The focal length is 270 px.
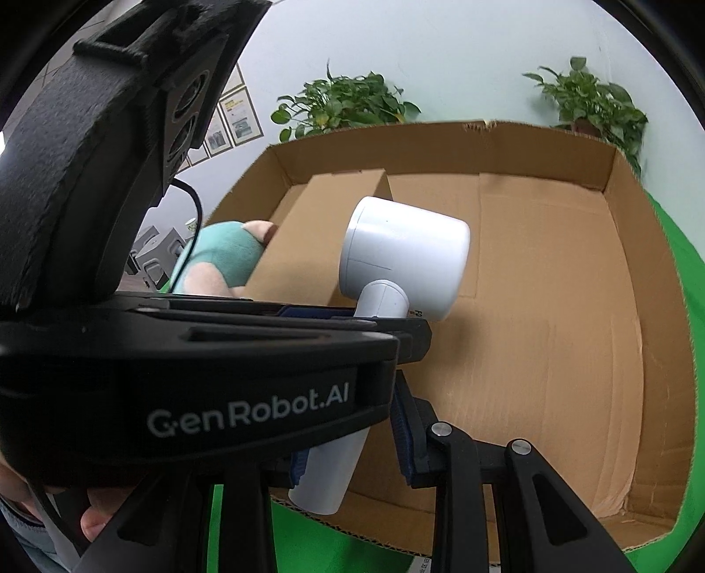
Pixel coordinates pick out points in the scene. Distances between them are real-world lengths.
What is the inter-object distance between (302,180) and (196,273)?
0.245 m

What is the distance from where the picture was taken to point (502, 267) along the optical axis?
8.61 inches

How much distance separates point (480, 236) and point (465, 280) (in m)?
0.057

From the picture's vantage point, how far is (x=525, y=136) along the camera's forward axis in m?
0.205

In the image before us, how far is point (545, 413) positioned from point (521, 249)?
0.495 ft

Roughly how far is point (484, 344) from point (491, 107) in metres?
1.099

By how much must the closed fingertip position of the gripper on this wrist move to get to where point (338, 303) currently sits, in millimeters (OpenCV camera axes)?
(-9, -36, 57)

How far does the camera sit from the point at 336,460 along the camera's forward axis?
0.103 m

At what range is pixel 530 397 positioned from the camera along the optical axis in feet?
0.527

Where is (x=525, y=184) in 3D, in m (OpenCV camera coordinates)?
(0.207, -0.139, 0.247)

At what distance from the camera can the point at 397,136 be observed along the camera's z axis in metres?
0.271

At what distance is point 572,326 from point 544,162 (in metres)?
0.189

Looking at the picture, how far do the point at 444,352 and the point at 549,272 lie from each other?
5.01 inches

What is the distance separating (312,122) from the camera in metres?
0.869

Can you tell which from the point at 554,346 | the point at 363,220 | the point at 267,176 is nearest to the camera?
the point at 363,220

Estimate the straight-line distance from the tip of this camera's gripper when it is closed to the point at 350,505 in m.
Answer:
0.100

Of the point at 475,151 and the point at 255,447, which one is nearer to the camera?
the point at 255,447

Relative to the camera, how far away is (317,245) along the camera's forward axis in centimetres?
20.8

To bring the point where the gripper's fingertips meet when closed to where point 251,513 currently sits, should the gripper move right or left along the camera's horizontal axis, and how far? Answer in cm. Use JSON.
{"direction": "left", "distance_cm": 2.5}

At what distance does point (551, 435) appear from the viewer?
0.140m

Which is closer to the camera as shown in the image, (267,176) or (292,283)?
(292,283)

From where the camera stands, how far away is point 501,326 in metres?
0.195

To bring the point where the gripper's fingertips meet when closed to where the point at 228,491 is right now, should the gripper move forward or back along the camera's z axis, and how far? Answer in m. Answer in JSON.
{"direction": "back", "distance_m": 0.077}

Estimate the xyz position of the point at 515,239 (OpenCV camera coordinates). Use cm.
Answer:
(16.2, -6.1, 22.5)

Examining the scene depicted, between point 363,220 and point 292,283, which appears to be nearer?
point 363,220

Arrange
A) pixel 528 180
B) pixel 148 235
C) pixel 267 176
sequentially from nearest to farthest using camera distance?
pixel 528 180
pixel 267 176
pixel 148 235

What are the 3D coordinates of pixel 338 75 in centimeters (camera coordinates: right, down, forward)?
(-5.4, -101.2, 88.8)
